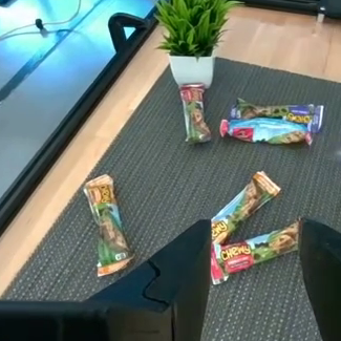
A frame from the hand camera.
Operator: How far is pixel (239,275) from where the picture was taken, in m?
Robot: approx. 0.371 m
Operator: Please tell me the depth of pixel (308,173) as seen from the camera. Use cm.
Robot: approx. 43.8 cm
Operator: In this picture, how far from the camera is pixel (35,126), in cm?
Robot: approx. 184.2 cm
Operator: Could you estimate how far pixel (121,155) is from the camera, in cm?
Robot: approx. 49.8 cm
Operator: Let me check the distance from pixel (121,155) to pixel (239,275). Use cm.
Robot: approx. 23.8 cm
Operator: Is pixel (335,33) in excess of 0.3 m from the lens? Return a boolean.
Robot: true
